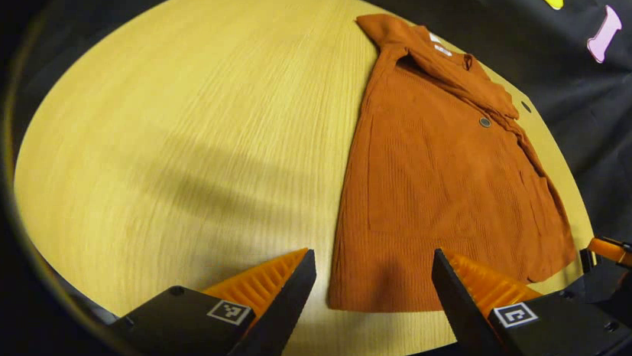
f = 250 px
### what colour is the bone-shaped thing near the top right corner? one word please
pink

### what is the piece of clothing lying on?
a round wooden table

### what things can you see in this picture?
a garment, a table, gripper fingers, dark fabric

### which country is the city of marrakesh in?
marrakesh is in morocco.

### Work out how far the spot at pixel (447,70) is from the camera's viewpoint.
About 13.4 in.

### Determine whether the point near (200,143) is positioned at a distance of less than 3.9 in from the camera.
no

### distance camera the garment near (441,182)
9.3 in.

